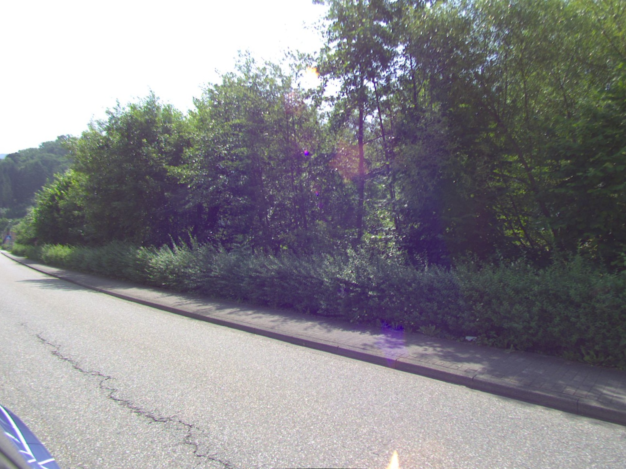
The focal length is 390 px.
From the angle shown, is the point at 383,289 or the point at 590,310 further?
the point at 383,289

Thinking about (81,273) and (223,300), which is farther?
(81,273)

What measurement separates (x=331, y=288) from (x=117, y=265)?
12.1 meters

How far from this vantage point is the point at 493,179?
26.8 feet

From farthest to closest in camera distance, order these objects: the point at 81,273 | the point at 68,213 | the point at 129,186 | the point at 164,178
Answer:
the point at 68,213 > the point at 81,273 > the point at 129,186 > the point at 164,178

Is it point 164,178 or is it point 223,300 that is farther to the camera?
point 164,178

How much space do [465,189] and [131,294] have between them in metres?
11.0

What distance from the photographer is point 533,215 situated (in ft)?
36.4

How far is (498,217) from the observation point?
8878mm

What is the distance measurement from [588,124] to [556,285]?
2664mm

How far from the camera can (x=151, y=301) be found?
11.3m

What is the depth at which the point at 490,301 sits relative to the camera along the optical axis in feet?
18.2

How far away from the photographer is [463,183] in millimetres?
9476

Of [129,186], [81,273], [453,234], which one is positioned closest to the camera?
[453,234]

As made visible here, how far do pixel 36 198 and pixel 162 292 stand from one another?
3532cm

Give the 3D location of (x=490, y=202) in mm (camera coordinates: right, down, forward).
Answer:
(3711, -651, 8052)

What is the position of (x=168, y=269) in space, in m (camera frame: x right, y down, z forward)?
(-4.70, 1.12, 12.87)

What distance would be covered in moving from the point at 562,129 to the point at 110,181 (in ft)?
65.4

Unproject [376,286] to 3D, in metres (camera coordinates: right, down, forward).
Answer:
(1.16, 0.92, 7.11)

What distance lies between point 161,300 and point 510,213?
9.60 m

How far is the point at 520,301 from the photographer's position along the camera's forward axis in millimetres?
5364

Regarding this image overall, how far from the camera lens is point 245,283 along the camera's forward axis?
9451 millimetres

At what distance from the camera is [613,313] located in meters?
4.53
